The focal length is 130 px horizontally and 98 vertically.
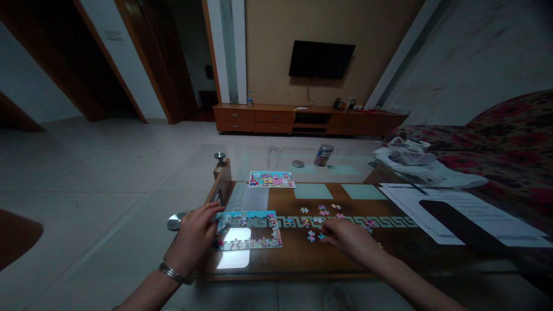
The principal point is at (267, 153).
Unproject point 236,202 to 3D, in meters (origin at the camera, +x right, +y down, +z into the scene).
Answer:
(-0.166, 0.350, 0.725)

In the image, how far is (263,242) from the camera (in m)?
0.293

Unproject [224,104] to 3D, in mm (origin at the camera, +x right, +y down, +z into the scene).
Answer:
(-574, -865, 1801)

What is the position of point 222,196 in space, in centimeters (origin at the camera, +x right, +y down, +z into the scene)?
(-22.4, 28.7, 67.4)

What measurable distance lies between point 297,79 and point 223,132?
1283 millimetres

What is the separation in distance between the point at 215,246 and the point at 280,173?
1.061 ft

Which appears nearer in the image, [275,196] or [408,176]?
[408,176]

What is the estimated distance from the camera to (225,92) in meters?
1.714

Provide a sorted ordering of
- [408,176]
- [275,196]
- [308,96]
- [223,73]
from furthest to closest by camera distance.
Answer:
[308,96] → [223,73] → [275,196] → [408,176]

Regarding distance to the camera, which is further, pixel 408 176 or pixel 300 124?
pixel 300 124

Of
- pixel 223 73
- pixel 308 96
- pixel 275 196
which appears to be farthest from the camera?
pixel 308 96

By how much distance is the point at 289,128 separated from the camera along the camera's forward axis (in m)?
1.745

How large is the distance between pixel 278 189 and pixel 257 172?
38.6 centimetres

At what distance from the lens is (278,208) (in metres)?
0.697

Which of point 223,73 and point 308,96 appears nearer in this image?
point 223,73

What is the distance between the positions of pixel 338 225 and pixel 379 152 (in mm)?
616

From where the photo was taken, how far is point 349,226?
10.37 inches

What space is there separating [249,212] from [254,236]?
0.071 meters

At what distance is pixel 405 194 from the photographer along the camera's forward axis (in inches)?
17.96

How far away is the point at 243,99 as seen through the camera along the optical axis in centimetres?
177.1

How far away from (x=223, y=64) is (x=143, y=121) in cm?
155.1

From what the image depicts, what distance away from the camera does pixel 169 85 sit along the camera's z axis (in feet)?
6.297

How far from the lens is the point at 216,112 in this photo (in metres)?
1.618
